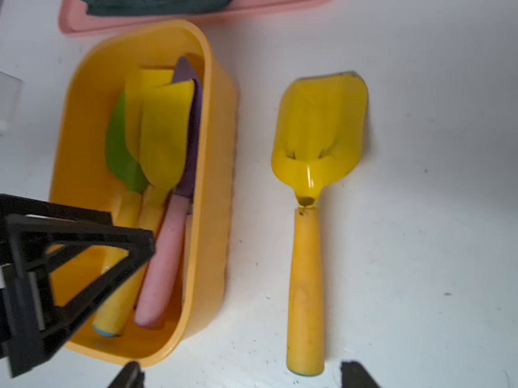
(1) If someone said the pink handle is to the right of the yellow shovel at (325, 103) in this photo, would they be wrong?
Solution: Yes.
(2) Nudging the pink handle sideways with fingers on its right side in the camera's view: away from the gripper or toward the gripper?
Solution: Away from the gripper.
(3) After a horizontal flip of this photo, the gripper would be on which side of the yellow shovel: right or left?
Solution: Right.
